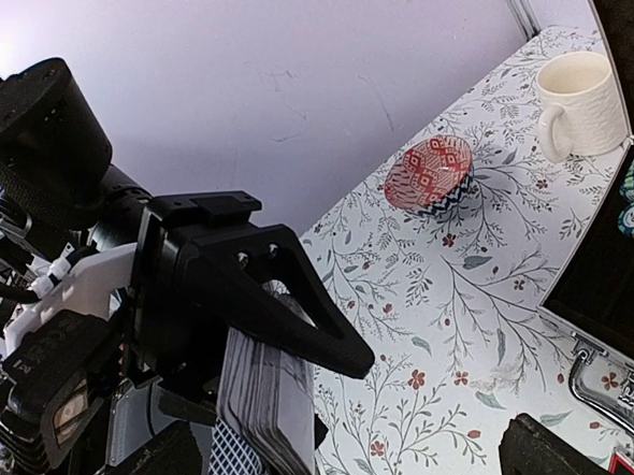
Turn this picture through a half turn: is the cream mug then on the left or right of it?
Left.

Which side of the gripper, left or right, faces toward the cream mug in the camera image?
Right.

